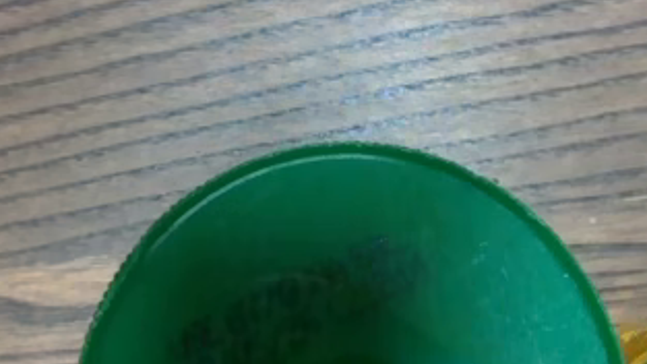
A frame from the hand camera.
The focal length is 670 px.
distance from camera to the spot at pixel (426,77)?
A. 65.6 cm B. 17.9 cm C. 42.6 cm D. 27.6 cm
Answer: B. 17.9 cm
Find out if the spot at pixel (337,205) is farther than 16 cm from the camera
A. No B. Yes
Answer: A. No
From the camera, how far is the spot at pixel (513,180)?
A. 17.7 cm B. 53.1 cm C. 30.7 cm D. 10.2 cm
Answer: A. 17.7 cm
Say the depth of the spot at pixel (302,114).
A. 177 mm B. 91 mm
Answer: A. 177 mm
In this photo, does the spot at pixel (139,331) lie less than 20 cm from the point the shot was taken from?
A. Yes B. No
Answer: A. Yes
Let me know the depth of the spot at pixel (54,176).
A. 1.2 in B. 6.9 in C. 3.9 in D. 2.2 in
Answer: B. 6.9 in
